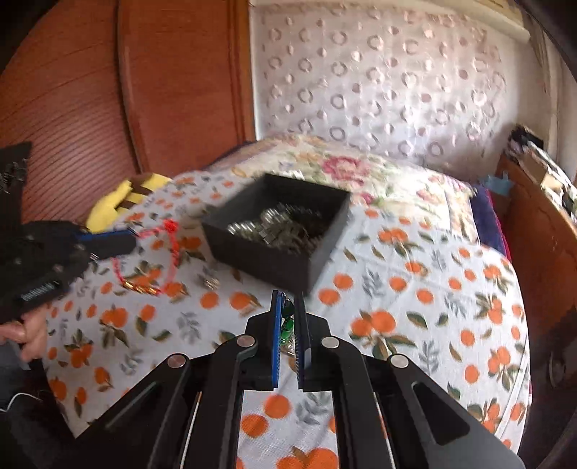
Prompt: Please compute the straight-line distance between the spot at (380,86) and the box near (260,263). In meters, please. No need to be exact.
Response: 2.00 meters

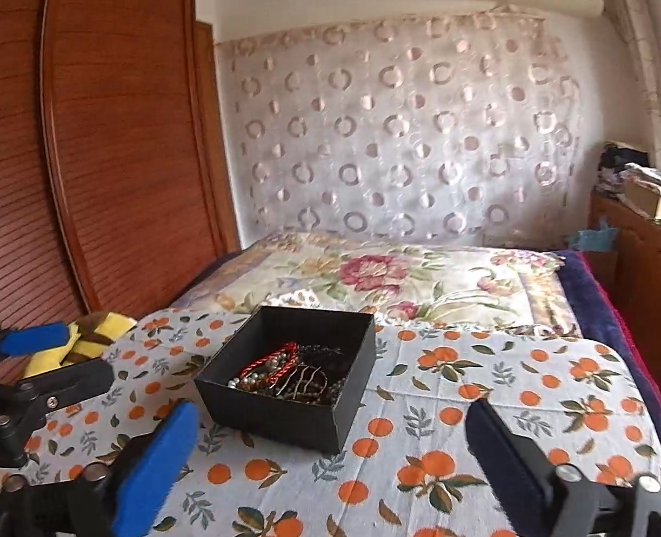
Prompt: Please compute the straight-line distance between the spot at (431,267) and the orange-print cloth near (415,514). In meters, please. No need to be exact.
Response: 1.10 meters

